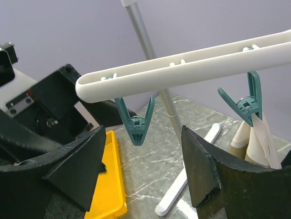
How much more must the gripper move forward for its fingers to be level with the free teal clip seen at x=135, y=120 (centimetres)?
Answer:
1.8
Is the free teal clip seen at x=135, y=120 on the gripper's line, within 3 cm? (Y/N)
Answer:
Y
